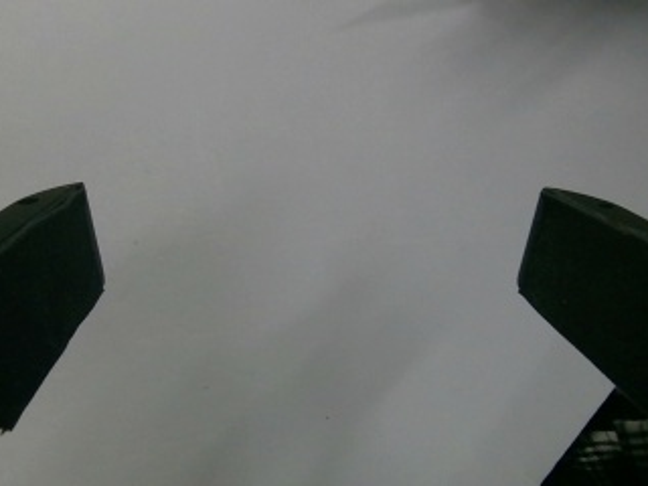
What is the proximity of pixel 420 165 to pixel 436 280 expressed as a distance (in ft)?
0.221

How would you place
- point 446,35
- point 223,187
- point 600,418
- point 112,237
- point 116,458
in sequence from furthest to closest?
1. point 446,35
2. point 223,187
3. point 112,237
4. point 600,418
5. point 116,458

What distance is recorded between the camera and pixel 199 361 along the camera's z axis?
6.50 inches

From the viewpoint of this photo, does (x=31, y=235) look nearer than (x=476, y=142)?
Yes

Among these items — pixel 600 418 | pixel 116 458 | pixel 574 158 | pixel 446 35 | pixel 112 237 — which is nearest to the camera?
pixel 116 458

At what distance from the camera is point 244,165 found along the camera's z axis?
0.223m

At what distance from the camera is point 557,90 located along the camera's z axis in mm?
273

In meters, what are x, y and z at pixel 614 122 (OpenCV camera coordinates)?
(0.162, -0.068, 0.260)

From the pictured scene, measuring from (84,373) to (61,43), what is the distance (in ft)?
0.748

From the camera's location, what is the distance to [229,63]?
0.268 metres

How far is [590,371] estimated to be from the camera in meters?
0.178

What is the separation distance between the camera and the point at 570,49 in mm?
295

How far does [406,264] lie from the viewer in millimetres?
198

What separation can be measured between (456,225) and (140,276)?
145 mm

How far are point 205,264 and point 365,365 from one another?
80 millimetres

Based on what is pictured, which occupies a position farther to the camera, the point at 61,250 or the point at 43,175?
the point at 43,175

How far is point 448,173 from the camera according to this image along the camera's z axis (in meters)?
0.230

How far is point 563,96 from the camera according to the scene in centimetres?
27.0

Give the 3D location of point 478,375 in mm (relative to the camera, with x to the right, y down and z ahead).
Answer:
(59, 51, 173)

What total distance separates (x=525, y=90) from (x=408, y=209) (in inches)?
4.82

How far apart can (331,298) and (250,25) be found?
208 mm

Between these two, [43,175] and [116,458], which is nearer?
[116,458]

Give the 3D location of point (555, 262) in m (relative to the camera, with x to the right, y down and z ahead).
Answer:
(0.044, 0.004, 0.087)
